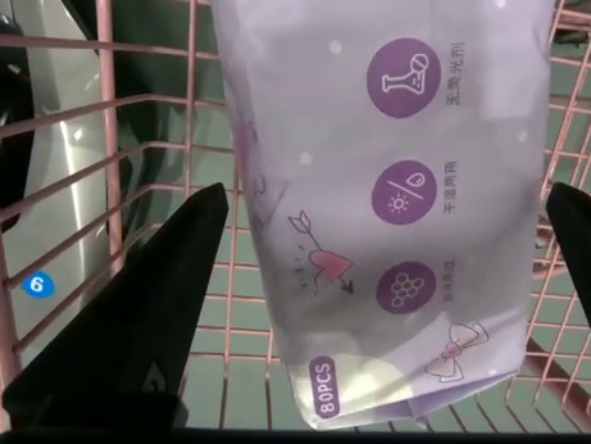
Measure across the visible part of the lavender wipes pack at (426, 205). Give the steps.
Physical span: about 8.8 cm
Opposite edges: (248, 205), (537, 205)
Span in pixels = 537 - 248 = 289 px
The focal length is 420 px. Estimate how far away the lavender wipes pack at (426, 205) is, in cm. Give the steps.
Distance = focal length * physical span / span in pixels = 420 * 8.8 / 289 = 12.8 cm
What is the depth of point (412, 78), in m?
0.109
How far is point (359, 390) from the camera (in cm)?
14.4
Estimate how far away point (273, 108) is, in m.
0.106
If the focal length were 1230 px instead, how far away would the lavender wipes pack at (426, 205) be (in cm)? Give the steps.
Distance = focal length * physical span / span in pixels = 1230 * 8.8 / 289 = 37.5 cm
